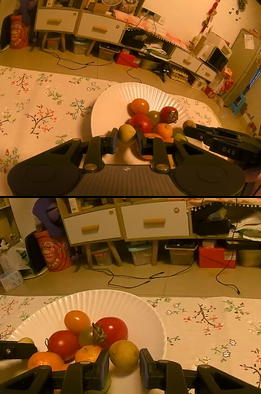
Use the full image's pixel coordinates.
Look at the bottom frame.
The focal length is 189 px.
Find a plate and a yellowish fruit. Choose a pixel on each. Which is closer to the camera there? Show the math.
Plate: at (145, 321), depth: about 21.1 cm
Yellowish fruit: at (123, 354), depth: about 14.2 cm
Depths: 14.2 < 21.1
Answer: yellowish fruit
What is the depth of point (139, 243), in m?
1.102
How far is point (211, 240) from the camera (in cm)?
93.3
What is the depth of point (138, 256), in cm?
115.1
